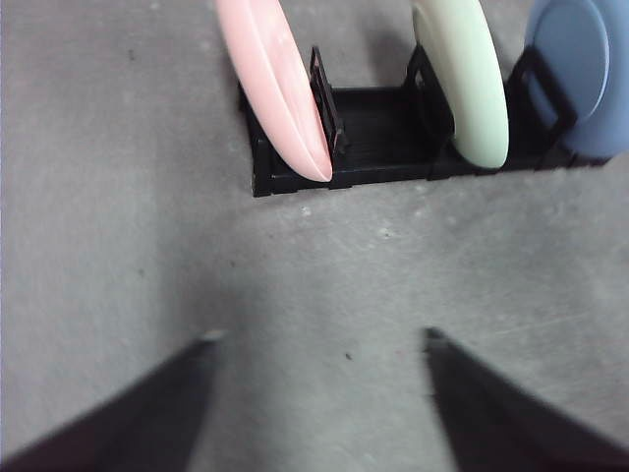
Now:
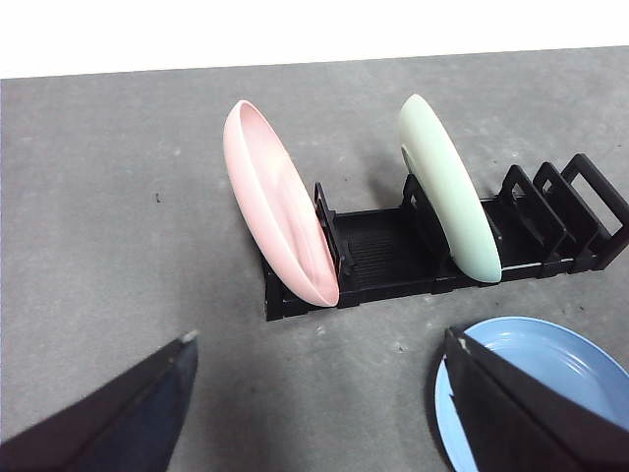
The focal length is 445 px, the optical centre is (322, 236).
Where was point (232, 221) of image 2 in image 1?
[215, 88]
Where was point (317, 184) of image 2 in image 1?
[315, 49]
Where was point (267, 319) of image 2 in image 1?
[254, 193]
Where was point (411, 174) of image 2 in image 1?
[419, 46]
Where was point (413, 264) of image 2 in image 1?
[408, 150]
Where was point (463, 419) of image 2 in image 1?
on the gripper
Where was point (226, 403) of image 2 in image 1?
[204, 274]
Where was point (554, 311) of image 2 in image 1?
[547, 209]
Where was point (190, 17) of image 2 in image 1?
out of view
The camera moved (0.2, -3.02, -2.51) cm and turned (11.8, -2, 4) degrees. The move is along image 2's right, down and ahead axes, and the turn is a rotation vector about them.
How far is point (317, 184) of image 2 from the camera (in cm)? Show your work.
In image 1: (315, 49)
Lens distortion: small
Corrected for the turn = (315, 49) rotated by (-11.8, 2, -4) degrees = (321, 150)
Shift in y = 150 - 184 = -34 px
Pixels from centre = 150 - 236 = -86 px
Depth = (focal length * move down - pixels from centre * move ahead) / shift = (445 * (-3.02) - (-86) * (-2.51)) / (-34) = (-1343.9 - 215.86) / (-34) = -1559.76 / (-34) = 45.9 cm
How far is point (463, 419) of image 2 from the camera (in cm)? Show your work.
In image 1: it moves with the camera, so can't triangulate
Depth by eye ≈ 10.9 cm
